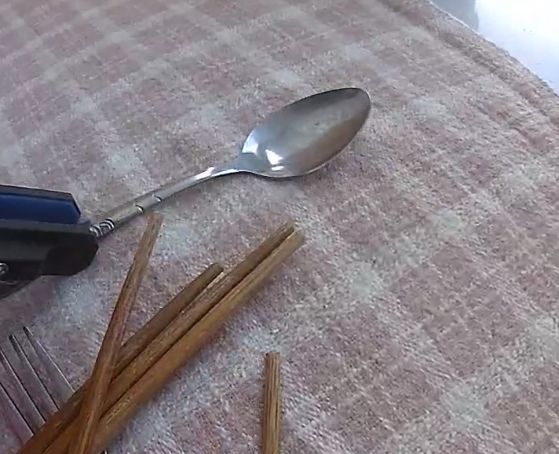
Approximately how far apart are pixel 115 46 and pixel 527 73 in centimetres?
20.5

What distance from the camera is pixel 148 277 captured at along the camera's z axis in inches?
6.05

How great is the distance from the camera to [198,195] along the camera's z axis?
0.172 metres

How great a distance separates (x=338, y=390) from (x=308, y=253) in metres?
0.046

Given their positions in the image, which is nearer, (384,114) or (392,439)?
(392,439)

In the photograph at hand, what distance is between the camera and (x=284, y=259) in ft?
0.481

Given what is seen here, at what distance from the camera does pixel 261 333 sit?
14.0 centimetres

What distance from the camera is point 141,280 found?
0.502 feet

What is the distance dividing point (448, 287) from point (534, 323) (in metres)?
0.030

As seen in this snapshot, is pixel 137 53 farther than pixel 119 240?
Yes

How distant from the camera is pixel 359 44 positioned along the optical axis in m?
0.220

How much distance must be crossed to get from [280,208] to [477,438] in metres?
0.097

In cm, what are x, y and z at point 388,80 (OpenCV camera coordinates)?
(4.7, -6.7, 20.3)

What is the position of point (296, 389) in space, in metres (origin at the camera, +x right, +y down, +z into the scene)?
(0.005, 0.045, 0.130)

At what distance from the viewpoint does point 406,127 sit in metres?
0.186

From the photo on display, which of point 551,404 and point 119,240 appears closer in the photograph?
point 551,404

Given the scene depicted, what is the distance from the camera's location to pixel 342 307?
143 millimetres

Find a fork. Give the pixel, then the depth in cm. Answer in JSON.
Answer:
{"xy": [23, 365], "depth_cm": 13.9}
